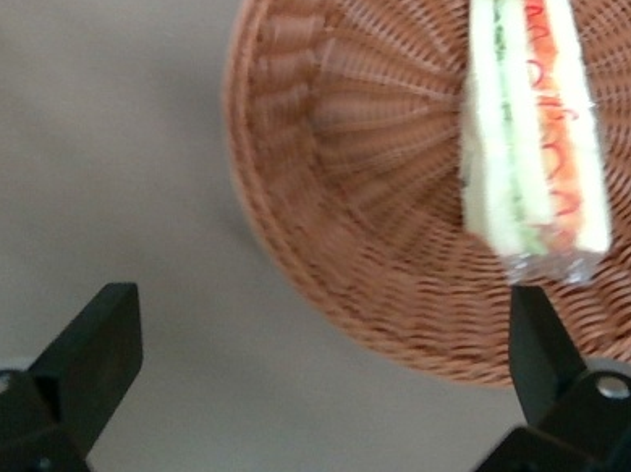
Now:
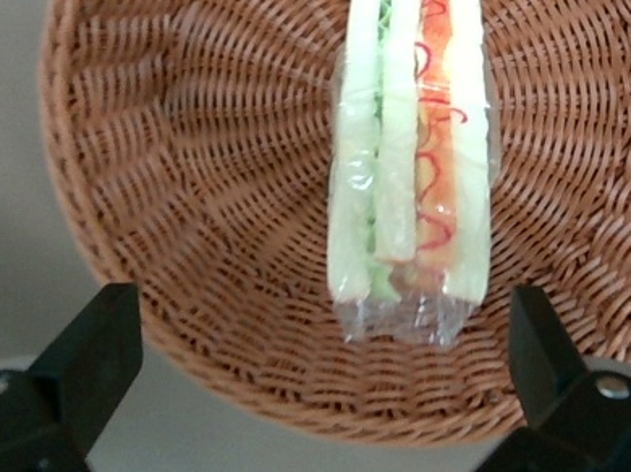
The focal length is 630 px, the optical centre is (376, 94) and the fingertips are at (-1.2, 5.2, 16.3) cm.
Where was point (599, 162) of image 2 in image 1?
out of view
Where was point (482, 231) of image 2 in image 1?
[601, 200]
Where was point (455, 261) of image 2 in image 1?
[584, 222]
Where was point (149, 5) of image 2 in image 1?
[298, 44]
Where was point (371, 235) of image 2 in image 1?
[519, 207]
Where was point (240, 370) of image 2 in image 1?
[393, 333]
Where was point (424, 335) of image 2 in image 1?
[571, 276]
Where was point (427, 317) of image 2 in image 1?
[572, 263]
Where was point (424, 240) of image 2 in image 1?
[559, 208]
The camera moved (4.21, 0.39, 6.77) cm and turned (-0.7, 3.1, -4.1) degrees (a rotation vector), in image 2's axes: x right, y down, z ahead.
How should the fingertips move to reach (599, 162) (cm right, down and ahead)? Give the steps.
In image 1: out of view, so can't triangulate
Estimated depth ~ 28.9 cm
Right of the camera = (x - centre x) * depth / focal length = (599 - 376) * 28.9 / 630 = 10.2 cm
Down from the camera = (y - centre y) * depth / focal length = (162 - 94) * 28.9 / 630 = 3.1 cm
From the fingertips = (right, down, depth) - fingertips = (10.2, 3.1, 28.9) - (-1.2, 5.2, 16.3) = (11.4, -2.1, 12.6) cm
Would closing now pinch that exact spot? no
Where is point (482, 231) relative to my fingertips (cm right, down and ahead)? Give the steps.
In image 1: (601, 200)
Lens distortion: small
Without the rotation = (601, 200) rotated by (0.7, -3.1, 4.1) degrees = (555, 205)
Parallax in x = 555 - 482 = 73 px
Pixels from centre = 555 - 376 = 179 px
Depth = (focal length * move right - pixels from centre * move ahead) / parallax = (630 * 4.21 - 179 * 6.77) / 73 = (2652.3 - 1211.83) / 73 = 1440.47 / 73 = 19.7 cm
Right of the camera = (x - centre x) * depth / focal length = (482 - 376) * 19.7 / 630 = 3.3 cm
Down from the camera = (y - centre y) * depth / focal length = (231 - 94) * 19.7 / 630 = 4.3 cm
From the fingertips = (right, down, depth) - fingertips = (3.3, 4.3, 19.7) - (-1.2, 5.2, 16.3) = (4.5, -0.9, 3.4) cm
Would closing now pinch that exact spot? no
